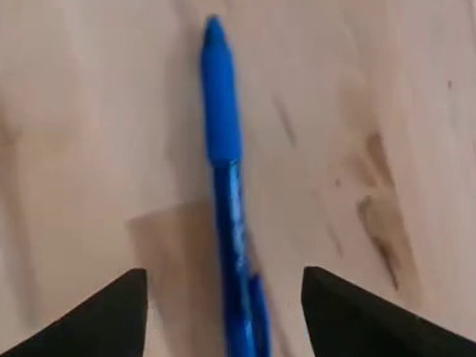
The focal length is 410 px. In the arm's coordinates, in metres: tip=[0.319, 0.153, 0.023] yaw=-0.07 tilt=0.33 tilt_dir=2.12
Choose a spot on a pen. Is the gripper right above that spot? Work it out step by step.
Pen: at (243, 307)
Where the gripper would land: (238, 263)
Gap right in the picture ≈ 0.002 m
Gap up in the picture ≈ -0.015 m
Picture right, in the arm's axes = (cos(yaw), sin(yaw)) = (cos(-0.07), sin(-0.07)) = (0.998, -0.070)
Picture up, in the arm's axes = (-sin(yaw), cos(yaw)) = (0.070, 0.998)
Move = gap right × picture right + gap up × picture up = 0.002 × (0.998, -0.070) + (-0.015) × (0.070, 0.998) = (0.001, -0.015) m
Target = tip + move = (0.319, 0.153) + (0.001, -0.015) = (0.320, 0.138) m
Distance to move = √(0.001² + (-0.015)²) = 0.015 m
Lined up (within 0.02 m)? 0.015 < 0.02, so yes
